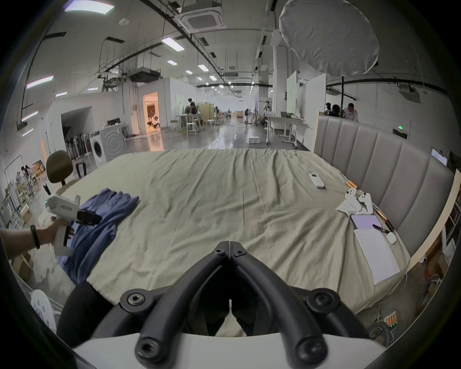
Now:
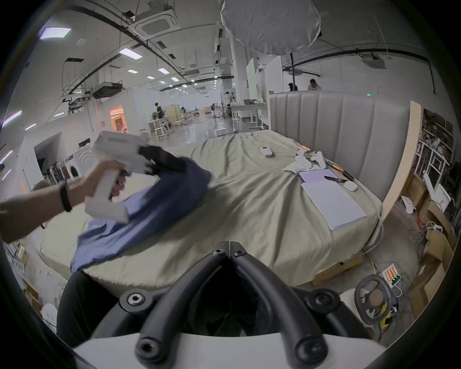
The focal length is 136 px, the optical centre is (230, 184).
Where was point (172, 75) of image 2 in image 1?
[210, 73]
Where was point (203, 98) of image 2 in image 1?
[238, 101]
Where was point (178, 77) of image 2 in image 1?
[216, 76]
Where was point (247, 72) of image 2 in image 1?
[288, 84]
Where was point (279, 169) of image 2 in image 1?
[333, 207]
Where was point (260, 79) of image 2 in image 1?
[300, 93]
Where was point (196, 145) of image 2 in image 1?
[236, 154]
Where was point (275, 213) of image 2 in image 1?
[334, 263]
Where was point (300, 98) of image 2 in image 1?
[357, 130]
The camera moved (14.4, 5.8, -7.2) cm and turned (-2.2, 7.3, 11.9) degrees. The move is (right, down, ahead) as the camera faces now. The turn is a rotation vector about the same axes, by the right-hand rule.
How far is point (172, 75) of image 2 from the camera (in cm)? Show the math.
In image 1: (210, 73)
Lens distortion: too large to triangulate
Estimated depth ≈ 546.0 cm
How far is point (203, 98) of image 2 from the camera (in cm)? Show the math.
In image 1: (238, 101)
Lens distortion: too large to triangulate
Estimated depth ≈ 636.2 cm
